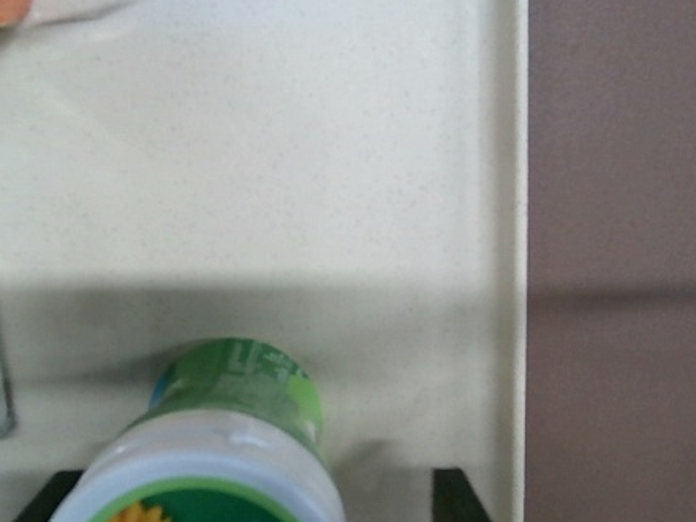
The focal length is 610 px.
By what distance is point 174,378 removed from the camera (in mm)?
165

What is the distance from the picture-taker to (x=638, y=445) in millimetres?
200

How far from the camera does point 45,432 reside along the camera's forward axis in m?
0.179

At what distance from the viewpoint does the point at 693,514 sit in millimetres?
204

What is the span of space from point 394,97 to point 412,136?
0.041 feet

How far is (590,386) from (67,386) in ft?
0.531

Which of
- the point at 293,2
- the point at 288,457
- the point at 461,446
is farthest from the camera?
the point at 461,446

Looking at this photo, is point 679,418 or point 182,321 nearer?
point 182,321

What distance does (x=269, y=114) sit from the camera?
17.4cm

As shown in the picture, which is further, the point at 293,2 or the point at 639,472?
the point at 639,472

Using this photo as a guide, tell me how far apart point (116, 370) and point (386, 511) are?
0.095 m

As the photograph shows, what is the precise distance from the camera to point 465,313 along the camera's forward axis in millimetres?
187

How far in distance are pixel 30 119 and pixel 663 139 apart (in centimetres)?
18.6

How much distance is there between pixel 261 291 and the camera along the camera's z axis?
18.0 centimetres

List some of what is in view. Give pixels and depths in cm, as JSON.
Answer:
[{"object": "green gum", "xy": [208, 519], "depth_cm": 10.0}]

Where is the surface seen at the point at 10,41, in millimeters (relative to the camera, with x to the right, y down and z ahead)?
(-95, -62, 165)

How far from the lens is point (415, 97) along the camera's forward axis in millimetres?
178

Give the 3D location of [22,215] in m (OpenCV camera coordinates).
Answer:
(-0.095, -0.013, 0.171)
